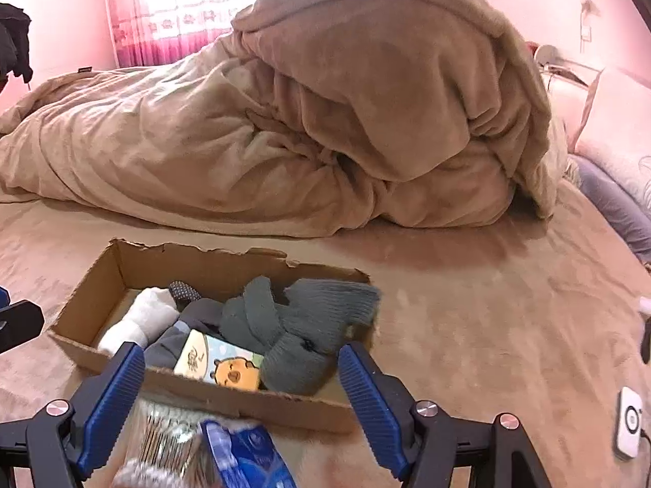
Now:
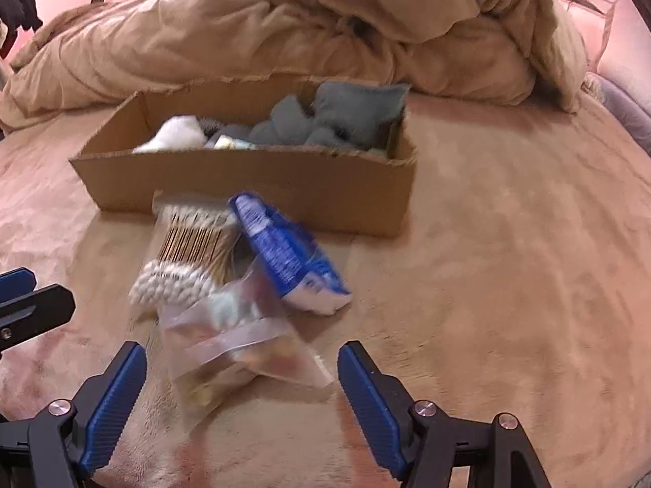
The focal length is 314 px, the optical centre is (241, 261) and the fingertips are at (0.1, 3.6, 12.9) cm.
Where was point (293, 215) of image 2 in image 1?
[257, 417]
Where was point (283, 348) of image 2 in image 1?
out of view
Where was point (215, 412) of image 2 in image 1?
out of view
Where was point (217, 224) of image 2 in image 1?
[187, 432]
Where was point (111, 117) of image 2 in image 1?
[85, 274]
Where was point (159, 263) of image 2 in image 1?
[140, 463]
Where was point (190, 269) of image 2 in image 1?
[167, 474]
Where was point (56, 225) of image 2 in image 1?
[34, 369]
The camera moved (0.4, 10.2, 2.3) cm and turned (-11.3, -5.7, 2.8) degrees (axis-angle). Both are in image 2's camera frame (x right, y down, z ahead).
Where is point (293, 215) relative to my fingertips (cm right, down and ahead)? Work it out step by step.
Same point in image 1: (257, 417)
Lens distortion: too large to triangulate
Estimated depth ≈ 20.5 cm
Right of the camera = (x - centre x) × depth / focal length = (293 - 241) × 20.5 / 314 = 3.4 cm
Down from the camera = (y - centre y) × depth / focal length = (215 - 261) × 20.5 / 314 = -3.0 cm
From the fingertips = (right, down, depth) - fingertips = (3.4, -3.0, 20.5) - (0.1, 3.6, 12.9) = (3.3, -6.6, 7.6) cm
If I closed now, would that point be between the fingertips? no
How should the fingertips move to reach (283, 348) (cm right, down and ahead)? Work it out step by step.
Same point in image 1: out of view, so can't triangulate
Estimated depth ≈ 14.7 cm
Right of the camera = (x - centre x) × depth / focal length = (283 - 241) × 14.7 / 314 = 2.0 cm
Down from the camera = (y - centre y) × depth / focal length = (348 - 261) × 14.7 / 314 = 4.1 cm
From the fingertips = (right, down, depth) - fingertips = (2.0, 4.1, 14.7) - (0.1, 3.6, 12.9) = (1.9, 0.5, 1.8) cm
If I closed now, would that point be between the fingertips? no
